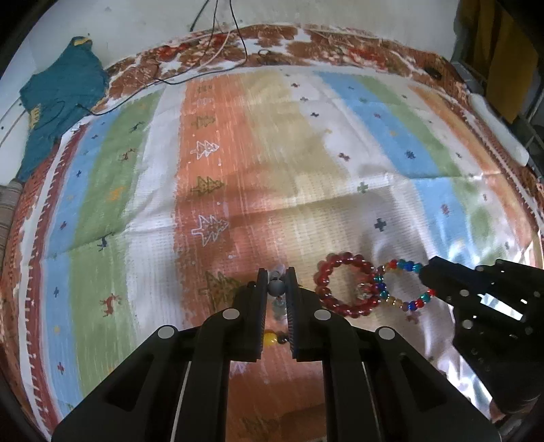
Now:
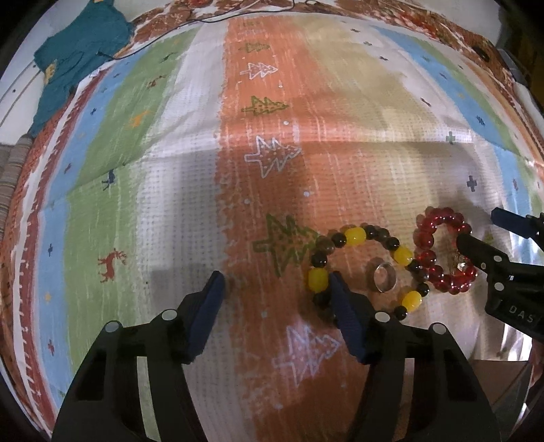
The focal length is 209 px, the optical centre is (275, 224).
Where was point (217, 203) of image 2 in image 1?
[176, 264]
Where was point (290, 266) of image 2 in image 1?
[221, 303]
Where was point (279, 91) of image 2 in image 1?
[218, 169]
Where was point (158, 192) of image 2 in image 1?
[138, 256]
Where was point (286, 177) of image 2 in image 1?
[218, 245]
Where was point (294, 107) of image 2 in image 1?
[228, 185]
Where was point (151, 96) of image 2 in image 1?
[125, 171]
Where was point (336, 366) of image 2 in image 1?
[257, 367]
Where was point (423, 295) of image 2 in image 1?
hidden
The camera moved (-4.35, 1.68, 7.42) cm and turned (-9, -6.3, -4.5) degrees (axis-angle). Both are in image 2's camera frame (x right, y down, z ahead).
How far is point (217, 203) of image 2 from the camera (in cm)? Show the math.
Same point in image 1: (176, 264)
Lens distortion: too large to triangulate
Depth ≈ 13.5 cm
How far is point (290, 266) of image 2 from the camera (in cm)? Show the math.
Same point in image 1: (221, 303)
Lens distortion: too large to triangulate
Depth ≈ 12.1 cm
